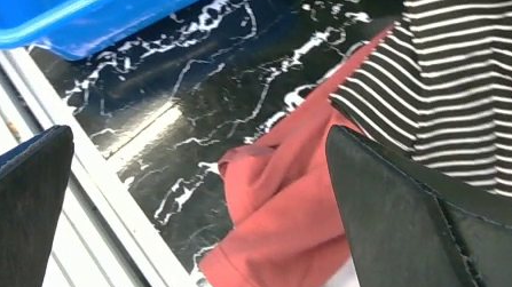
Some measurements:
Q: What direction should the gripper shift laterally to get farther from the red garment at (286,245)?
(a) left (b) right
A: a
Q: After a forward step of 6.1cm, would the gripper's fingertips sit beyond the red garment at (286,245)?
(a) No (b) Yes
A: b
